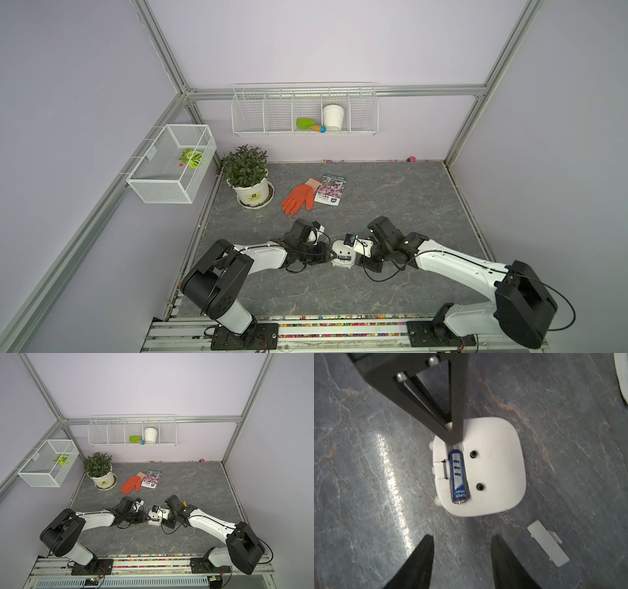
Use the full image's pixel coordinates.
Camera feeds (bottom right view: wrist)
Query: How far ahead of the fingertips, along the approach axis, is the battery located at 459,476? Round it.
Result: 0.04 meters
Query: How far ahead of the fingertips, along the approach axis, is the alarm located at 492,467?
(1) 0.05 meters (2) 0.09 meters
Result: 1
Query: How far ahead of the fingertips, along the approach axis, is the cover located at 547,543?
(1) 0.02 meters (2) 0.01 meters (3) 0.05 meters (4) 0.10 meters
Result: 3
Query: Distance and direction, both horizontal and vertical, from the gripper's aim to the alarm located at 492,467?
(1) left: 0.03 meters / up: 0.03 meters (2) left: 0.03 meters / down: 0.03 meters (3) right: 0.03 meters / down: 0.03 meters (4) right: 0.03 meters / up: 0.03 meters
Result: 4
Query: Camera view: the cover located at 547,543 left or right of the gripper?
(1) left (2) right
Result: 2
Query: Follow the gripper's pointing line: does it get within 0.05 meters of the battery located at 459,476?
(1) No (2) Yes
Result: 2
